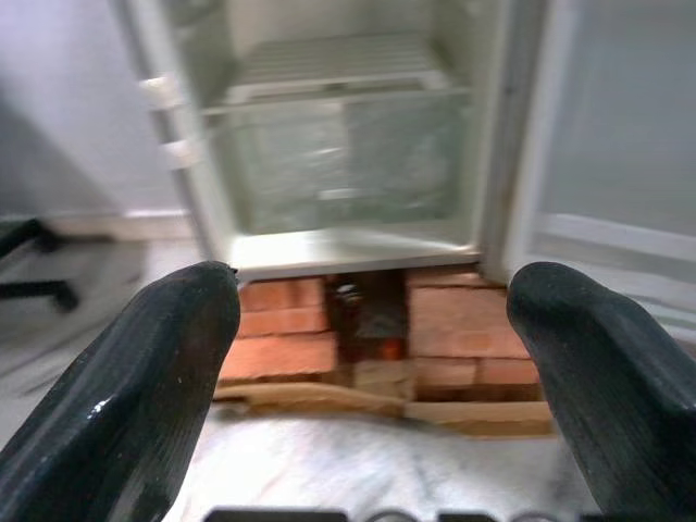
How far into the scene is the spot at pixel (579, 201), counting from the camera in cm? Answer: 47.2 cm
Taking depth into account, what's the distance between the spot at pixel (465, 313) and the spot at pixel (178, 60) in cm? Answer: 52.2 cm
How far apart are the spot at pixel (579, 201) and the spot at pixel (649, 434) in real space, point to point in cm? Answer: 46.6 cm
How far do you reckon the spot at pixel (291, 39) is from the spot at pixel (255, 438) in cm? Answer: 71.8 cm
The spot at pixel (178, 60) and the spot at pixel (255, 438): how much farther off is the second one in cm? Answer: 18.9 cm
